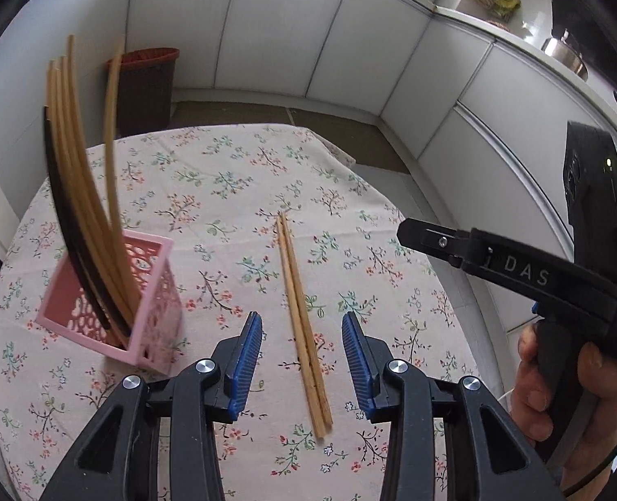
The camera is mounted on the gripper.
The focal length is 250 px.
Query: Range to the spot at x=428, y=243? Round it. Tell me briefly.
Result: Approximately 0.14 m.
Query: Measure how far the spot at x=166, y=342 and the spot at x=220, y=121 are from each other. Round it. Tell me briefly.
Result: Somewhere around 0.90 m.
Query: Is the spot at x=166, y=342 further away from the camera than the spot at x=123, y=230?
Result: yep
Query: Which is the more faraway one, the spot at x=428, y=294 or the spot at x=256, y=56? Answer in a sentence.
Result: The spot at x=256, y=56 is deeper.
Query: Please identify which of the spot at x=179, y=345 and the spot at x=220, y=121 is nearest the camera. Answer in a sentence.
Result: The nearer one is the spot at x=179, y=345.
